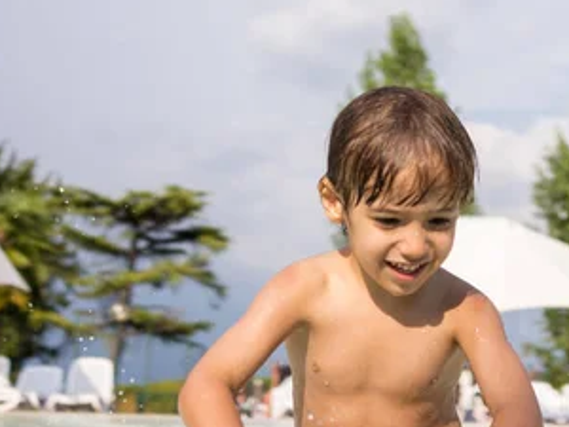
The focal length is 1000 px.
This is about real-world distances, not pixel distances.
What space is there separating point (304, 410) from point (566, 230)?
24305mm

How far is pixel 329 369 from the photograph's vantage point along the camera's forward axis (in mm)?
2657

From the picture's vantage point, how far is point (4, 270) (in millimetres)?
15051

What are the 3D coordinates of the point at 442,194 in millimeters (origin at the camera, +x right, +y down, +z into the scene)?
(357, -43, 2232)

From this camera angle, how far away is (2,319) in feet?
84.1

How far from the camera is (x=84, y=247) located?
2957 cm

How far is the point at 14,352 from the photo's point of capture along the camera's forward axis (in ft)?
85.6

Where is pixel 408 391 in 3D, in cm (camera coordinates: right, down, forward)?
(33, 47, 262)

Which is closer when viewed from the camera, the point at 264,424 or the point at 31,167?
the point at 264,424

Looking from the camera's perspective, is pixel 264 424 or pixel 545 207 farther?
pixel 545 207

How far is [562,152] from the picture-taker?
2693 cm

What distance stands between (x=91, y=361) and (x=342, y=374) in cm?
1357

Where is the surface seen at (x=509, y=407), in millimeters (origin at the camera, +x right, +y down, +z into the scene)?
(523, 451, 2299)

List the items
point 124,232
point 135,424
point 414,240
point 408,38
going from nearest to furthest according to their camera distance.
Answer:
point 414,240 → point 135,424 → point 408,38 → point 124,232

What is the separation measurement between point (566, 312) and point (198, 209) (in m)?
11.5

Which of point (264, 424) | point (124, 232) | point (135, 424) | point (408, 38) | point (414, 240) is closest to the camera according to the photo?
point (414, 240)

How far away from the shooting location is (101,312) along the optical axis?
28321 millimetres

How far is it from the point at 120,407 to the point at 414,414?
16.1m

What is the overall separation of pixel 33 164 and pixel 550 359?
15017 mm

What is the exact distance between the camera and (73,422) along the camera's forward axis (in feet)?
37.4

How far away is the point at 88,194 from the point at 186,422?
97.2 ft

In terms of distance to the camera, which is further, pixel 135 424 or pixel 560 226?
pixel 560 226

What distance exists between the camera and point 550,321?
2644 centimetres
